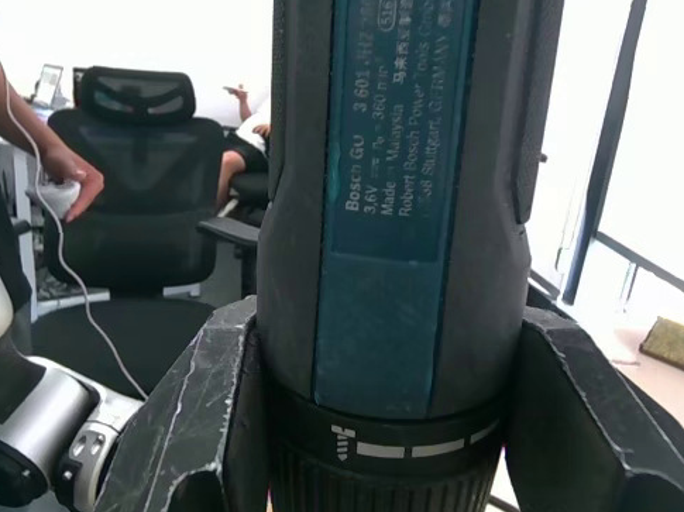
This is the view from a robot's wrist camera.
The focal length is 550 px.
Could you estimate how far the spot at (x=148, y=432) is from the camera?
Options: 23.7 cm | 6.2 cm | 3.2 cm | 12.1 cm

6.2 cm

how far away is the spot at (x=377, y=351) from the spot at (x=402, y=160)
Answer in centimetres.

2.4 cm

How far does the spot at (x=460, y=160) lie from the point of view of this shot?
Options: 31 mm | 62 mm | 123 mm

62 mm

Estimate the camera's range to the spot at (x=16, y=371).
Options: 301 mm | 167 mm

301 mm

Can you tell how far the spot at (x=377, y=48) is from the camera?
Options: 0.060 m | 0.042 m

0.060 m

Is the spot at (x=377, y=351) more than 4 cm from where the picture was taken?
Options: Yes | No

Yes

